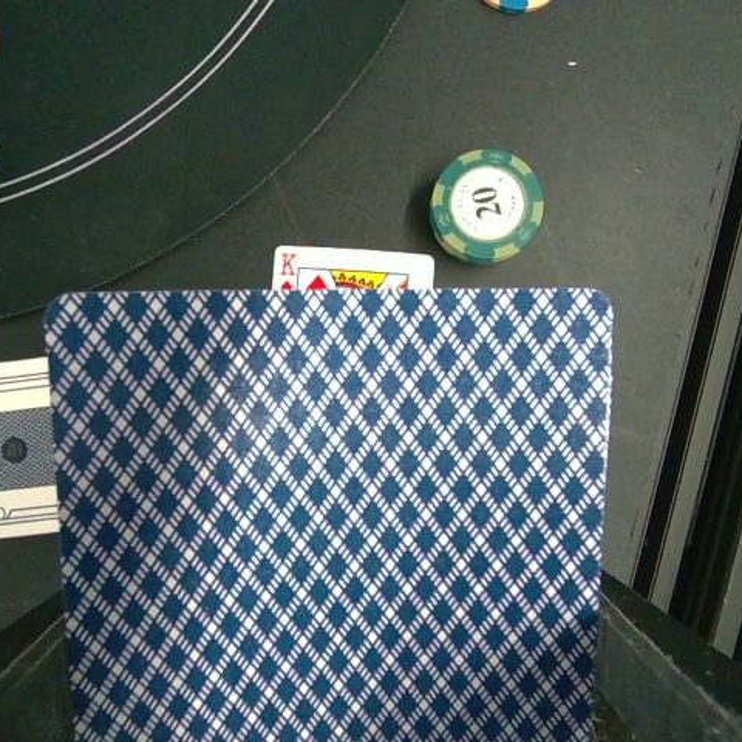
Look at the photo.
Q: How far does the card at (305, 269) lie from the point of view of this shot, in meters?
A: Approx. 0.235 meters.
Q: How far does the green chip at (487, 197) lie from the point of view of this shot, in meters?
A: Approx. 0.217 meters.
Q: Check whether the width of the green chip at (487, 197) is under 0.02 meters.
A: Nope.
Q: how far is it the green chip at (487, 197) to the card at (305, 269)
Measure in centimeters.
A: Approx. 7.2 centimeters.
